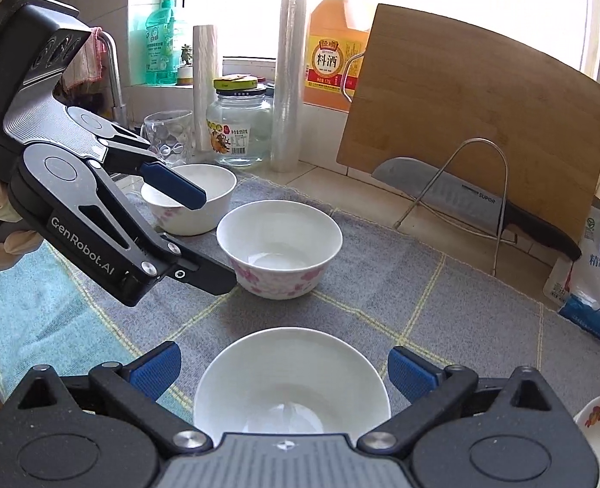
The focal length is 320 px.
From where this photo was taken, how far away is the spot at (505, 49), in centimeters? 30 cm.
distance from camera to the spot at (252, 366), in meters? 0.19 m.
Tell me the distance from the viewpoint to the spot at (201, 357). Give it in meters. 0.23 m.
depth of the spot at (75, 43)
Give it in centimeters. 12 cm.
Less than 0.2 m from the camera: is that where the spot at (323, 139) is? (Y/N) N.
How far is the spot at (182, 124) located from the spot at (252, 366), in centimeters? 40 cm.
